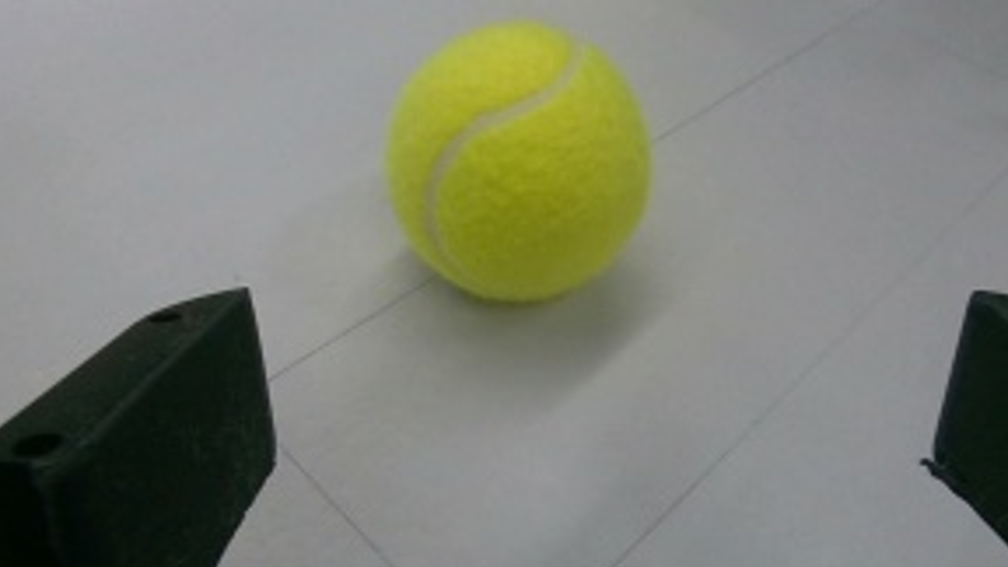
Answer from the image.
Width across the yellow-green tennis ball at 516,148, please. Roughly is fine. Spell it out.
six centimetres
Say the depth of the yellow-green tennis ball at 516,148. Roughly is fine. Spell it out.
sixteen centimetres
